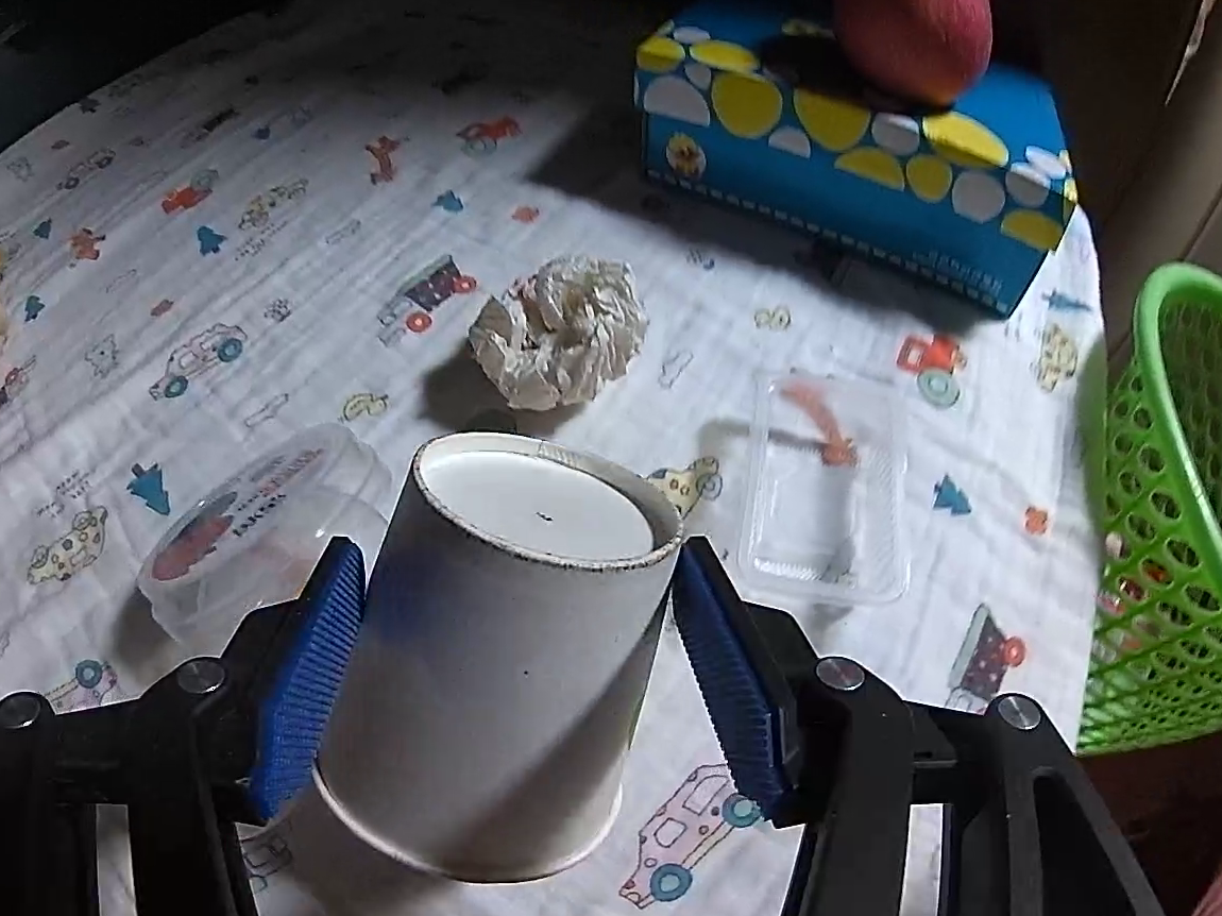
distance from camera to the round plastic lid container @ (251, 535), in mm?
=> 167 millimetres
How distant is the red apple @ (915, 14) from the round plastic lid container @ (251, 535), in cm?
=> 31.1 centimetres
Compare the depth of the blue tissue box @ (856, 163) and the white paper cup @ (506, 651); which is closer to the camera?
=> the white paper cup
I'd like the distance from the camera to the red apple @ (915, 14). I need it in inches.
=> 8.0 inches
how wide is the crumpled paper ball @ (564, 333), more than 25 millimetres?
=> yes
